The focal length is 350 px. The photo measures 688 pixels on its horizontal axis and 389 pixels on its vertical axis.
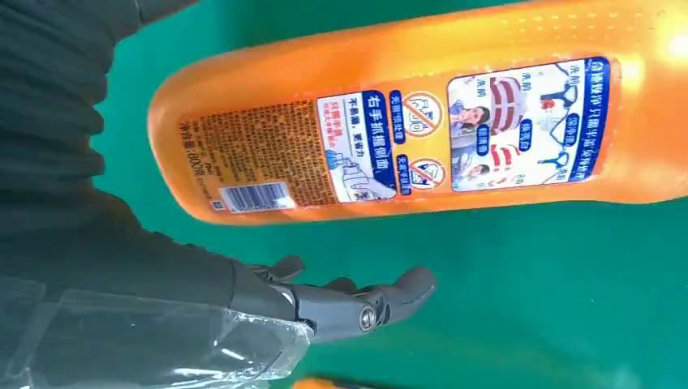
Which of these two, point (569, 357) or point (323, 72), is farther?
point (569, 357)

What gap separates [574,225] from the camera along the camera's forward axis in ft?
0.654

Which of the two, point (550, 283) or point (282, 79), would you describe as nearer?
point (282, 79)

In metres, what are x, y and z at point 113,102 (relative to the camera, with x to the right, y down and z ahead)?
(-0.164, -0.067, 0.246)

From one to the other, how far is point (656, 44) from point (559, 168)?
4.8 centimetres

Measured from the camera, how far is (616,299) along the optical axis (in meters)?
0.217

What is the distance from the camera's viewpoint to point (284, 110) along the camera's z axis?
0.139 meters

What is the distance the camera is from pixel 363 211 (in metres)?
0.162

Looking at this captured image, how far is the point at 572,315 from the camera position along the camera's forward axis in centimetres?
23.0

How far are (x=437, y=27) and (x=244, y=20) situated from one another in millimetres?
125

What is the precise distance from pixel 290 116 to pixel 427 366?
24.1 cm

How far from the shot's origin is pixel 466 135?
13.2cm

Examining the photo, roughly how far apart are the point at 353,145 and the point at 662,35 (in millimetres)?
106

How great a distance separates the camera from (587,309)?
22.5cm

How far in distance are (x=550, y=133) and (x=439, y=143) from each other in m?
0.040

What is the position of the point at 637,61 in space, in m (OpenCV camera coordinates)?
(0.095, -0.044, 0.113)

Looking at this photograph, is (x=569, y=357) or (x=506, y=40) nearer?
(x=506, y=40)

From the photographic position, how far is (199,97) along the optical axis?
146mm

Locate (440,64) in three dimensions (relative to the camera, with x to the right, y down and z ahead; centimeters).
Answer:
(3.4, -4.8, 12.5)

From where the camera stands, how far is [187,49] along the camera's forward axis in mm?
217

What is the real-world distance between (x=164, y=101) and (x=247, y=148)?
0.042 meters
